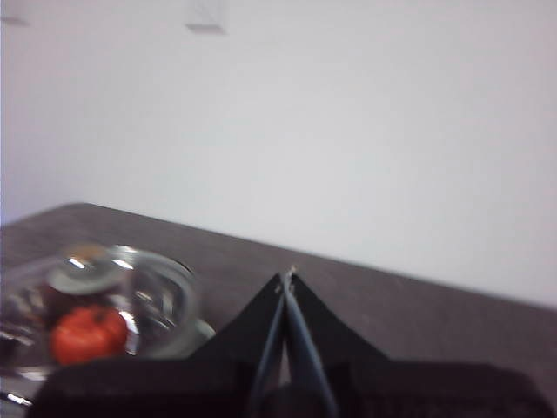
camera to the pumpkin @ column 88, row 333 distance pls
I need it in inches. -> 17.1 in
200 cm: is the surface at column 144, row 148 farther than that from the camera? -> No
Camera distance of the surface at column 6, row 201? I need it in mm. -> 1126 mm
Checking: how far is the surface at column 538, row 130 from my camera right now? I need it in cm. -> 64.6 cm
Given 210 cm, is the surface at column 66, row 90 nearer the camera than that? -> Yes
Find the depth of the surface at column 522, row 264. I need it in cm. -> 72.6 cm
